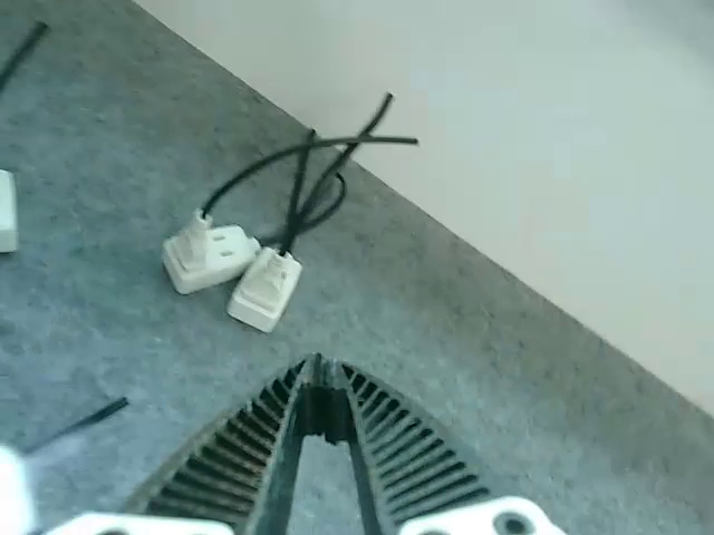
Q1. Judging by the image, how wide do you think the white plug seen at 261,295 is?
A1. 3.1 centimeters.

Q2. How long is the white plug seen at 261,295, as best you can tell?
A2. 4.6 centimeters.

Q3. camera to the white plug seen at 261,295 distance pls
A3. 30.2 centimeters.

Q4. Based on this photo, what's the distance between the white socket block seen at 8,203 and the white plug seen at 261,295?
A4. 14.2 centimeters.

